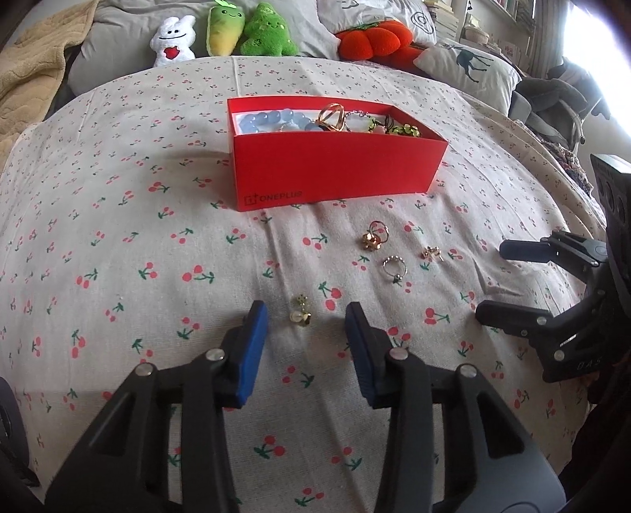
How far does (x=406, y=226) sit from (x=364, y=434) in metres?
0.146

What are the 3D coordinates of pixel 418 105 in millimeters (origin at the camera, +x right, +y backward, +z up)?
(247, -420, 313)

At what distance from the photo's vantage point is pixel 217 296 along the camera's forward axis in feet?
0.398

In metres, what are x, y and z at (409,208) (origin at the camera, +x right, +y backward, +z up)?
(0.088, -0.189, 0.034)

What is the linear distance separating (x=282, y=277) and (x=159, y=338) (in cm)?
7.6

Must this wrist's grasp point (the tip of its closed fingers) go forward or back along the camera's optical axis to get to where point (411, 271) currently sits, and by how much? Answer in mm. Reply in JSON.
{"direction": "forward", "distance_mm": 19}

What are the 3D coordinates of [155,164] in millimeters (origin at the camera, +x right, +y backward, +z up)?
(-136, -180, 77)

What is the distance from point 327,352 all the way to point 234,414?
2.05 inches

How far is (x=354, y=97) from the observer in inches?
14.39

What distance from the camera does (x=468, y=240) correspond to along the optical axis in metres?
0.175

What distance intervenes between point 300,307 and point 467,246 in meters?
0.148

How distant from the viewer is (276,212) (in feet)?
0.546

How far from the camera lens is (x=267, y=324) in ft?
0.367

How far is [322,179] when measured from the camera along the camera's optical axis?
16.5 cm

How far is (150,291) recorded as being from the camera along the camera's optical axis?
11.5 centimetres

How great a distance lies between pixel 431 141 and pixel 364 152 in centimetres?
6.4

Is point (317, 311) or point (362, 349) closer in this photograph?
point (362, 349)

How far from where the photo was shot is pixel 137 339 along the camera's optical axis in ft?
0.320

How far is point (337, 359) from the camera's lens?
106mm

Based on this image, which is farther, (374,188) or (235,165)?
(374,188)

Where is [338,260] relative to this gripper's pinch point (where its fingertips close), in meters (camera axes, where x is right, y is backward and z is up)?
(0.021, -0.019, 0.028)

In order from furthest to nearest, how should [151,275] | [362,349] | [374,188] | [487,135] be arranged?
[487,135] > [374,188] > [151,275] > [362,349]

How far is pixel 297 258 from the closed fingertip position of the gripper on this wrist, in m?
0.033

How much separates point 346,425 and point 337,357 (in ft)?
0.111

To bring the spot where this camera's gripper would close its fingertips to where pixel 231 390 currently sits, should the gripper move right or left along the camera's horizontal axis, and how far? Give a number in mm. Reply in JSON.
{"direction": "left", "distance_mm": 22}

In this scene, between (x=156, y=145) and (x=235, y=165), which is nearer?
(x=235, y=165)

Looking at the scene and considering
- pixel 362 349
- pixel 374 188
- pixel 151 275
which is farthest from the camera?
pixel 374 188
